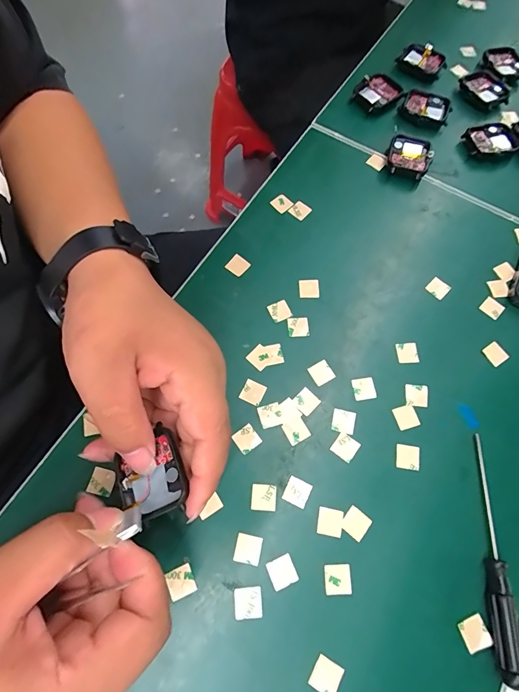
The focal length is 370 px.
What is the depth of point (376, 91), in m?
0.357
